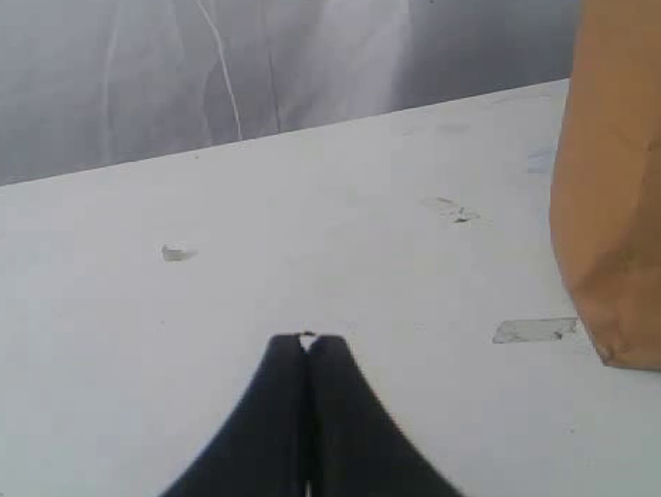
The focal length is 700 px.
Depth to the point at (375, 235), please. Its depth is about 53.9 cm.
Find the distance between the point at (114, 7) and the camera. I'd estimate 72.5 cm.
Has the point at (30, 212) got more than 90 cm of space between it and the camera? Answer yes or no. No
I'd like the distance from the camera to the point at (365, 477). Roughly 7.7 cm from the viewpoint.
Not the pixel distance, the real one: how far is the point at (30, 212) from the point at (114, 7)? 24.5 cm or so.
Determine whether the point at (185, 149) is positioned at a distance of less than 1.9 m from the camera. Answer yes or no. Yes
